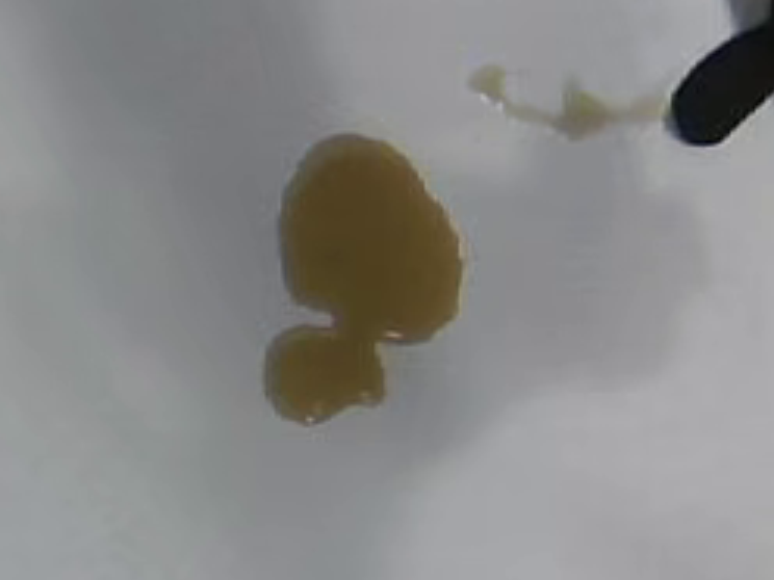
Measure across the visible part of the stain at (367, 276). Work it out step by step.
True size ≈ 5.2 cm
Edge pixels: (356, 402), (380, 141)
Size in pixels = √((380 - 356)² + (402 - 141)²) = 262 px
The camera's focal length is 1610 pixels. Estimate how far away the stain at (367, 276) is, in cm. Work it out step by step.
Distance from the camera = focal length · true size / size in pixels = 1610 · 5.2 / 262 = 32.0 cm
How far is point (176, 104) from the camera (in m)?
0.301
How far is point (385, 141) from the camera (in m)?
0.323
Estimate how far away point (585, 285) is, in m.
0.347
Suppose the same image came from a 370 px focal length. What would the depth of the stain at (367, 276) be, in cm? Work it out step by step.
Distance from the camera = focal length · true size / size in pixels = 370 · 5.2 / 262 = 7.3 cm
